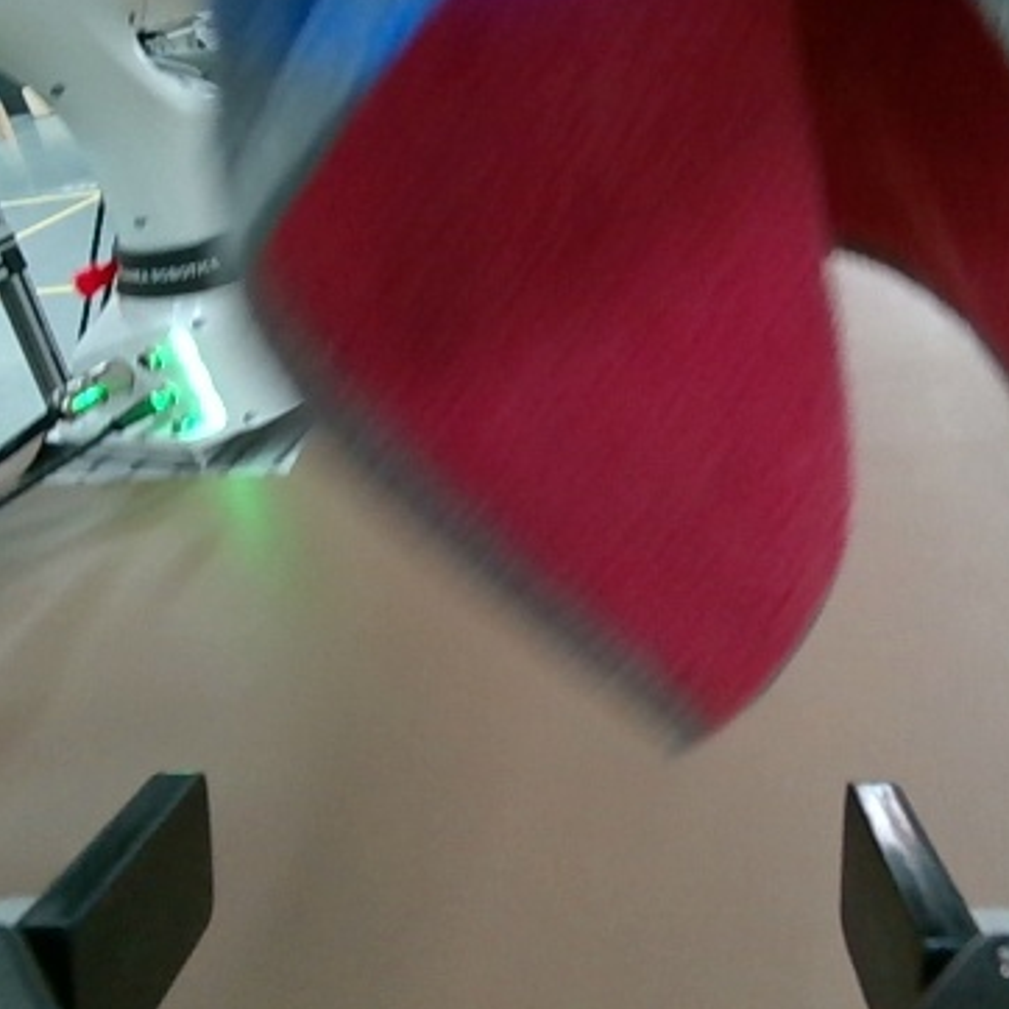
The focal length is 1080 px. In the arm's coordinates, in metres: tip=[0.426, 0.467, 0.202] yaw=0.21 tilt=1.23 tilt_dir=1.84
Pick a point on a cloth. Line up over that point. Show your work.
Cloth: pixel (578, 296)
Spot straight below the gripper: (537, 804)
Gap right in the image: about 0.019 m
Gap up in the image: about 0.012 m
Image right, in the arm's axes = (cos(yaw), sin(yaw)) = (cos(0.21), sin(0.21)) = (0.978, 0.208)
Image up, in the arm's axes = (-sin(yaw), cos(yaw)) = (-0.208, 0.978)
Move = gap right * image right + gap up * image up = 0.019 * (0.978, 0.208) + 0.012 * (-0.208, 0.978) = (0.016, 0.016) m
New position = tip + move = (0.426, 0.467) + (0.016, 0.016) = (0.442, 0.483) m
Length of the move = sqrt(0.016^2 + 0.016^2) = 0.023 m
Lined up already (within 0.02 m)? 0.023 >= 0.02, so no
